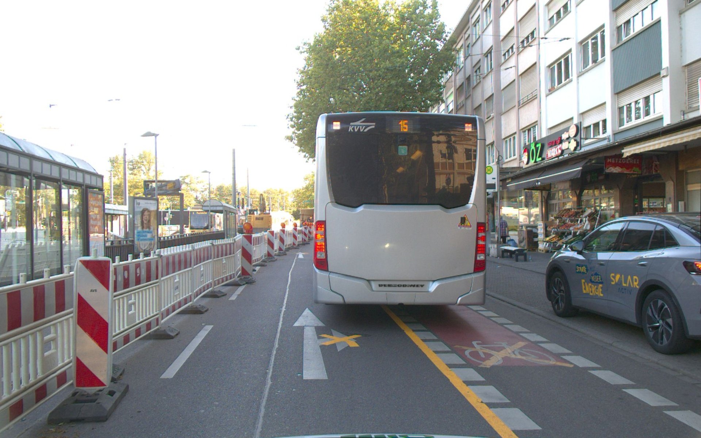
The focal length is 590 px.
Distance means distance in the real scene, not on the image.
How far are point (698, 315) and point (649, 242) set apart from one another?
1.39m

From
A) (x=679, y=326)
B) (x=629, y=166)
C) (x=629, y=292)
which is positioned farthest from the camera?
(x=629, y=166)

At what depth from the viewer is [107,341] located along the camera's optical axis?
192 inches

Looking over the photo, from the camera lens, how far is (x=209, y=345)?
7332 millimetres

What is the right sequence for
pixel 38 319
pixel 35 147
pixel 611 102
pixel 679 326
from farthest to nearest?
1. pixel 611 102
2. pixel 35 147
3. pixel 679 326
4. pixel 38 319

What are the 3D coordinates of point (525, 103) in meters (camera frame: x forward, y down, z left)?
(30.86, -5.57, -8.86)

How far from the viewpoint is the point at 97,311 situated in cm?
485

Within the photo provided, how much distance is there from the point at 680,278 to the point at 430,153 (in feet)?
11.2

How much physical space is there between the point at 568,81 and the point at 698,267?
2057 centimetres

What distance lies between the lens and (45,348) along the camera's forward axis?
452 centimetres

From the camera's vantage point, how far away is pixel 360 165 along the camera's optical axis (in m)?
8.24

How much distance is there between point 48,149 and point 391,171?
8144 mm

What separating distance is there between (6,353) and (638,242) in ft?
23.8

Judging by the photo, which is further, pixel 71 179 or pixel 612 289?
pixel 71 179

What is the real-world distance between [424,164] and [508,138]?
1094 inches

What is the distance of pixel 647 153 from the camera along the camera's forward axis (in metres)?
18.4

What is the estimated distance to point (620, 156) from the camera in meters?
18.4

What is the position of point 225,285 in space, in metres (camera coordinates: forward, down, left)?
(14.20, 1.62, 3.15)

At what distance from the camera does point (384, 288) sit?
820cm

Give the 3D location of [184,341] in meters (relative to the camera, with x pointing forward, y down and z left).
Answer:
(7.54, 1.54, 2.20)

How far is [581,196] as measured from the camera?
79.9 feet

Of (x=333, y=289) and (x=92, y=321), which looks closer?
(x=92, y=321)

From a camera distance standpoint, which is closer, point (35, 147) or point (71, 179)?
point (35, 147)
